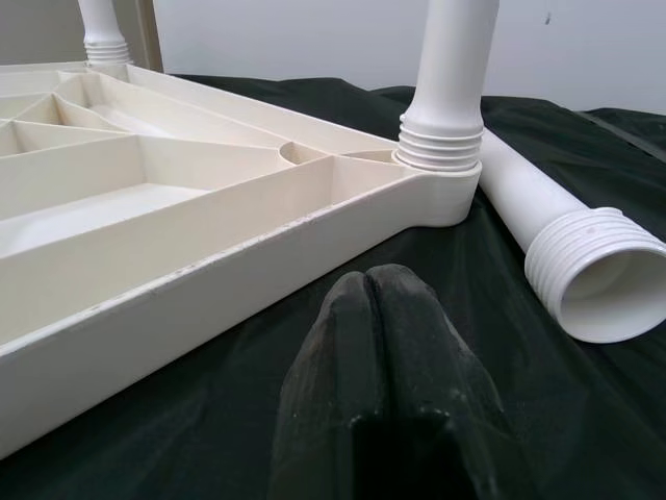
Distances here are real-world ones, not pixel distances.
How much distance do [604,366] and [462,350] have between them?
4.54 inches

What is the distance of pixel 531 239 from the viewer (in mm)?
190

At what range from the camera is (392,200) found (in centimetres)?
20.0

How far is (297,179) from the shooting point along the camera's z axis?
0.219 meters

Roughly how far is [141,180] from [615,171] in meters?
0.343

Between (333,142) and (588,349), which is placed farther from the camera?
(333,142)

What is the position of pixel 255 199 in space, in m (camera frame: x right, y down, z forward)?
(-0.041, -0.022, 0.204)

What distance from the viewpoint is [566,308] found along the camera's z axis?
17.0cm

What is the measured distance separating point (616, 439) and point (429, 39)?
0.178 metres

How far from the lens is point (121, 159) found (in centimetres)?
25.5

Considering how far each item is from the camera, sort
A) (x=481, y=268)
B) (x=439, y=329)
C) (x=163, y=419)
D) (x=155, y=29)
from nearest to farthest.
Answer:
(x=439, y=329) < (x=163, y=419) < (x=481, y=268) < (x=155, y=29)

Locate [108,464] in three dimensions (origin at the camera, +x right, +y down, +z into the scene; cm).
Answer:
(-6.3, 6.0, 11.2)

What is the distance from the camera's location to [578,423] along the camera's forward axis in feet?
0.416

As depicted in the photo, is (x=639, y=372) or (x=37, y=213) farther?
(x=37, y=213)

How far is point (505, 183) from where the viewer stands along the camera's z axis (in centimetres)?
23.4

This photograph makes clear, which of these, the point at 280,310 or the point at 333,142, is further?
the point at 333,142

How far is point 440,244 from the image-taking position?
0.221m

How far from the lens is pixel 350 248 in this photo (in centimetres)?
19.4

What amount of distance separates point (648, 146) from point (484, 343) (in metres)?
0.348

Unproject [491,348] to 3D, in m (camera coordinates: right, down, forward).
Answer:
(0.056, 0.038, 0.153)

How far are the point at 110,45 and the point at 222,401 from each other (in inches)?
18.68

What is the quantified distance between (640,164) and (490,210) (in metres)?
0.181

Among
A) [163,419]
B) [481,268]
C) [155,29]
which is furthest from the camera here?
[155,29]
